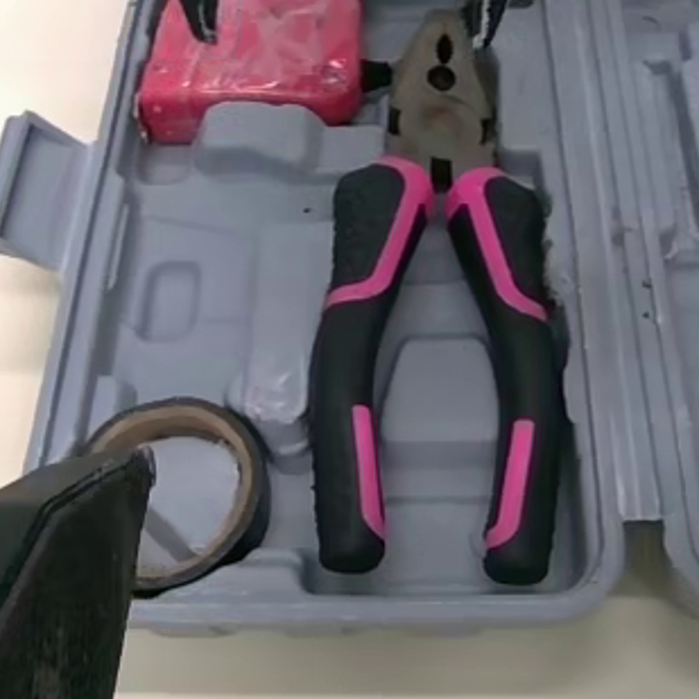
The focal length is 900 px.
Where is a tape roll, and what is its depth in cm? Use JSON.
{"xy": [191, 498], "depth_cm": 18.6}
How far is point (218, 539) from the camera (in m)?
0.175
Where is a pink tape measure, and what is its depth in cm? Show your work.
Location: (256, 39)
Opposite edges: (152, 48), (360, 48)
Span in the image = 360 - 152 = 208 px
Actual span ≈ 5.8 cm
Depth = focal length × actual span / span in the image = 900 × 5.8 / 208 = 25.1 cm
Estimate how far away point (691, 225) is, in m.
0.211
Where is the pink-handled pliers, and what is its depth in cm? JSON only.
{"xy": [521, 363], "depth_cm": 18.4}
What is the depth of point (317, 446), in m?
0.181
